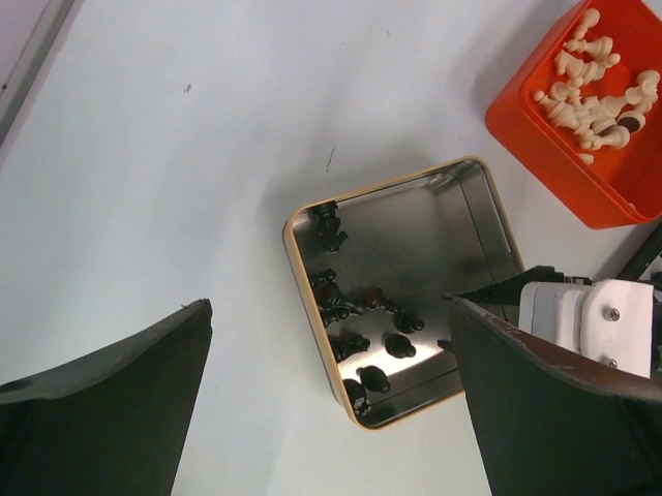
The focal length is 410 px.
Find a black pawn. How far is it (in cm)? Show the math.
Position in the image: (373, 377)
Endpoints: (369, 366), (378, 391)
Apparent size = √((378 − 369)² + (391 − 366)²) = 27 px
Physical size ≈ 2.3 cm
Distance from the camera = focal length × physical size / apparent size = 410 × 2.3 / 27 = 34.9 cm
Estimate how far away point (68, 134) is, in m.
0.328
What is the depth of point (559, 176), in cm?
39.6
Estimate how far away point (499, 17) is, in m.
0.426
